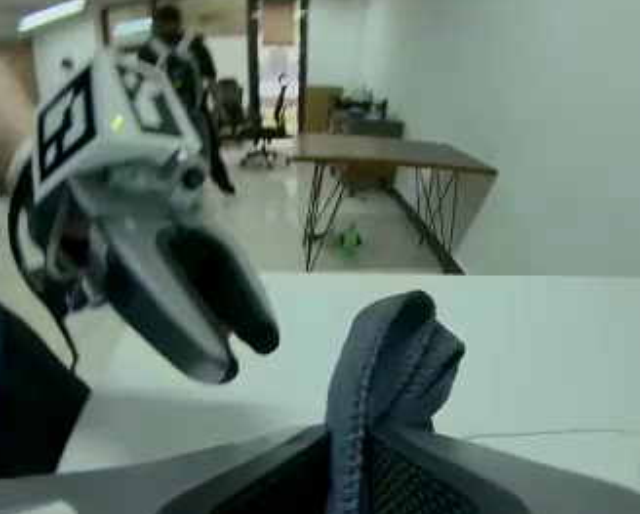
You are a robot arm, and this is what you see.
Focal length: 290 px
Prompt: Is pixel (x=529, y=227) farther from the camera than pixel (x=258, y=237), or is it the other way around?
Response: Pixel (x=258, y=237), by depth.

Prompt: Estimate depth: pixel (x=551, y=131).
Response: 92.5 centimetres.

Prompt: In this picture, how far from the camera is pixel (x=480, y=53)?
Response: It's 129.6 centimetres away.

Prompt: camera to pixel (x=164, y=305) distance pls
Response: Depth: 12.7 centimetres.

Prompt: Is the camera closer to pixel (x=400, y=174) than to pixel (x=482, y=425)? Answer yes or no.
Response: no

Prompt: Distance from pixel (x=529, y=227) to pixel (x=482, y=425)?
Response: approx 116.4 centimetres

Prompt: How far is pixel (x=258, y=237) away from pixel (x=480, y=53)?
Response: Best guess: 183.9 centimetres.

